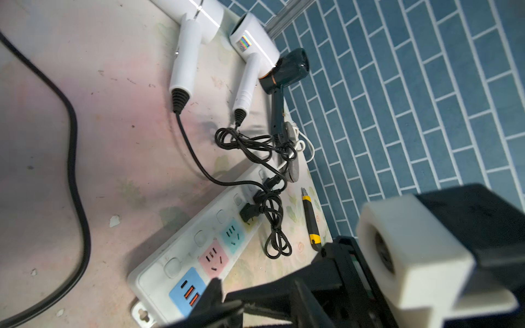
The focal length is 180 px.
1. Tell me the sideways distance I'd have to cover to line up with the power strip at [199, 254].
left by 65 mm
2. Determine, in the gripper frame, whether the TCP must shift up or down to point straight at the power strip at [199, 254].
down
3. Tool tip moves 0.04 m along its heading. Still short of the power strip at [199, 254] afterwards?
yes
